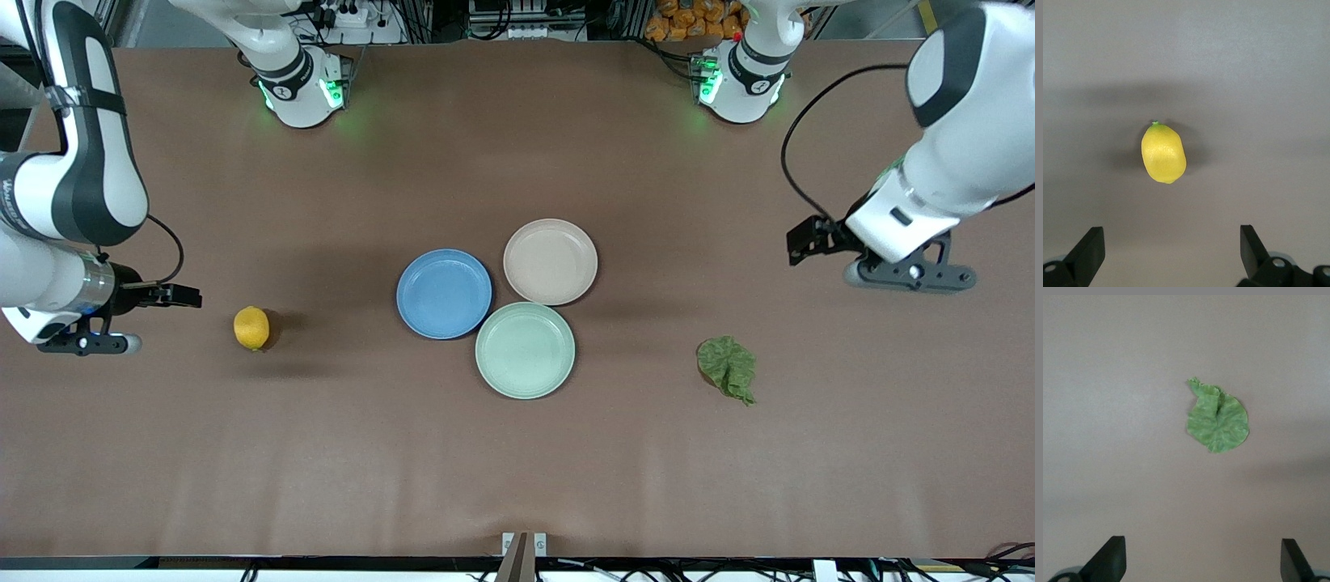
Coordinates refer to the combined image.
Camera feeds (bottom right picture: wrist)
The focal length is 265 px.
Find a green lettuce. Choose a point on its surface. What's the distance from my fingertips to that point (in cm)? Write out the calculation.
Where the fingertips would meet: pixel (1203, 551), depth ~ 16.4 cm
Green lettuce: pixel (1218, 418), depth ~ 48.7 cm
Forward = object depth - fingertip depth = 48.7 - 16.4 = 32.3 cm
Right of the fingertips ~ 0.7 cm
Down from the fingertips ~ -12.2 cm
Distance = sqrt(forward**2 + right**2 + down**2) = sqrt(32.3**2 + 0.7**2 + (-12.2)**2) = 34.5 cm
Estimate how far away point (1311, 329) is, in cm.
47.3
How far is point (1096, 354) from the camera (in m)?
0.476
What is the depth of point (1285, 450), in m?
0.505
